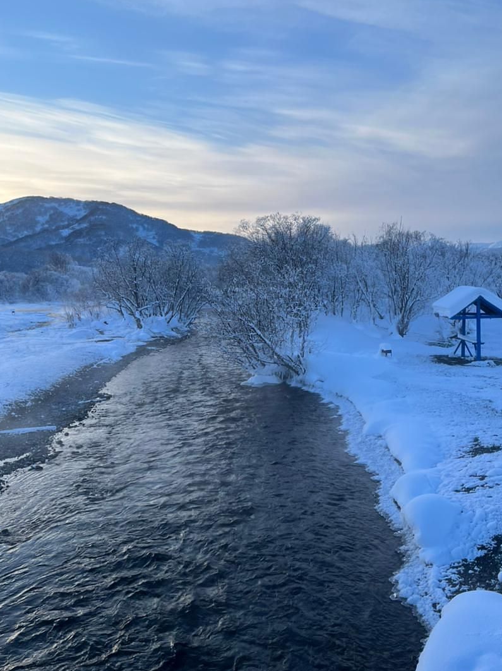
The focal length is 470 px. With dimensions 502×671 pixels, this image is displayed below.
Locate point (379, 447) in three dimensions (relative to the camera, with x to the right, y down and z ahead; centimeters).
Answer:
(447, 386, 1631)

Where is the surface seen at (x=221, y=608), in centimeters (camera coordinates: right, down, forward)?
(-53, 498, 879)

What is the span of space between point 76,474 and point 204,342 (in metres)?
29.2

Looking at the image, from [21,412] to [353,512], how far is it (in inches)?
598

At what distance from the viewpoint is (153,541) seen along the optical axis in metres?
11.0

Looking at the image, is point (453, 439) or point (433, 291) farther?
point (433, 291)

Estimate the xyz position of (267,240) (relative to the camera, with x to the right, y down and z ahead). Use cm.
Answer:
(181, -1045, 5133)

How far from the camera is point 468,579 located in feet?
29.4

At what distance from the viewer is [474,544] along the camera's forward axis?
993 centimetres

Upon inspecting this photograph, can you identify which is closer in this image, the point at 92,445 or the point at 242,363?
the point at 92,445

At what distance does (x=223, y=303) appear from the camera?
88.9ft

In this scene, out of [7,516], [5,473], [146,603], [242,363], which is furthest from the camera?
[242,363]

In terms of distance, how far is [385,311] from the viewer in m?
50.7

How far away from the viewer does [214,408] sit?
21.7 meters

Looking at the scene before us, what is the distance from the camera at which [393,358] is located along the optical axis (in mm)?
30800

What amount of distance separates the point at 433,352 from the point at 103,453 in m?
26.1

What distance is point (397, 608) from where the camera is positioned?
8.67 m

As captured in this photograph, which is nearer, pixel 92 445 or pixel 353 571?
pixel 353 571

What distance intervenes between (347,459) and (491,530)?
583 centimetres

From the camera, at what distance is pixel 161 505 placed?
41.4 feet

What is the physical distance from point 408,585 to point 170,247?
57.0m

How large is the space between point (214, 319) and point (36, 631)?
2243 centimetres

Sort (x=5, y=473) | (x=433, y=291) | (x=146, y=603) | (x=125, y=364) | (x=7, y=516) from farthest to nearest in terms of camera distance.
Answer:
(x=433, y=291)
(x=125, y=364)
(x=5, y=473)
(x=7, y=516)
(x=146, y=603)
